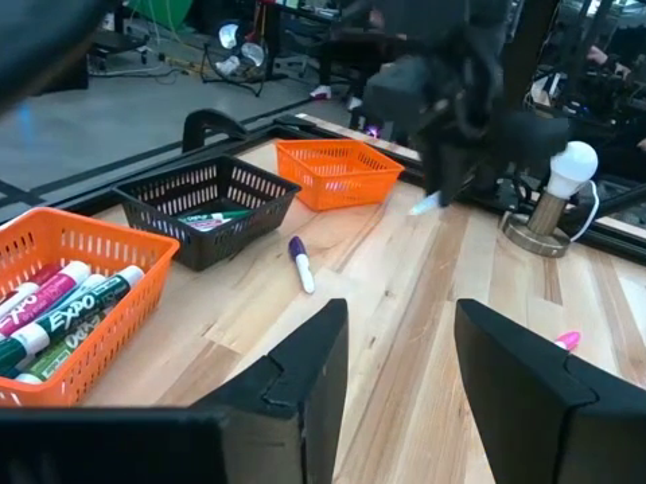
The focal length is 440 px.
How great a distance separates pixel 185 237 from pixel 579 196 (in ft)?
1.845

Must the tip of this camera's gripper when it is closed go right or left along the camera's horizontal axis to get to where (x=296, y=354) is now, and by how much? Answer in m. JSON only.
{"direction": "left", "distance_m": 0.025}

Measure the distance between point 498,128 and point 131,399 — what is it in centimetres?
31.4

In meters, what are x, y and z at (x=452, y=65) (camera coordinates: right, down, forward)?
(0.093, -0.126, 0.304)

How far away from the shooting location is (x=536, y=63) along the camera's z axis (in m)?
0.545

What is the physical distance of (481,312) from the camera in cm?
9.4

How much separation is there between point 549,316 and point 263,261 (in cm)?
31.5

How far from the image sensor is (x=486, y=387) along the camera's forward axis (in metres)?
0.083

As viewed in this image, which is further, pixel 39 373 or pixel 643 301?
pixel 643 301

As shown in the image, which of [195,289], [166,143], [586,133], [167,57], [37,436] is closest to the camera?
[37,436]

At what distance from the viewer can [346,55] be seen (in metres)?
4.193

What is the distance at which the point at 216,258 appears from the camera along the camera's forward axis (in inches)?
16.46

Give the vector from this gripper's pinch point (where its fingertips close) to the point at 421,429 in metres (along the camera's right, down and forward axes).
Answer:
(0.050, 0.114, 0.196)

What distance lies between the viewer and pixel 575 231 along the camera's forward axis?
62.0 cm

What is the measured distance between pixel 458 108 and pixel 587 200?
1.381 feet

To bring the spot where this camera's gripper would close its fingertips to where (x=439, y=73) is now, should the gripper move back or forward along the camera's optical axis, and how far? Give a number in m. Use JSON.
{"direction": "forward", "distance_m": 0.192}

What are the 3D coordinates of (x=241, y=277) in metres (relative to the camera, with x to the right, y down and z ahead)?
(-0.075, 0.033, 0.418)

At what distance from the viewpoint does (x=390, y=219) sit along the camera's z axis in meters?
0.585

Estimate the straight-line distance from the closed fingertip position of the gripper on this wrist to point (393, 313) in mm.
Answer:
312

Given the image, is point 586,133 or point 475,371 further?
point 586,133

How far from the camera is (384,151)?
787mm

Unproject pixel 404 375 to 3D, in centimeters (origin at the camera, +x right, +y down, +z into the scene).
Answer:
(6.6, 10.8, 34.5)

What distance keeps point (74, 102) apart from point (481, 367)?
11.997ft

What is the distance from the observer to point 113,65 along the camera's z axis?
3971mm

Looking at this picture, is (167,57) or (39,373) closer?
(39,373)

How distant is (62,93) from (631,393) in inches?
152.13

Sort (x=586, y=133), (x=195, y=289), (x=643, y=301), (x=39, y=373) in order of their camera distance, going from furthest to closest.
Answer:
1. (x=586, y=133)
2. (x=643, y=301)
3. (x=195, y=289)
4. (x=39, y=373)
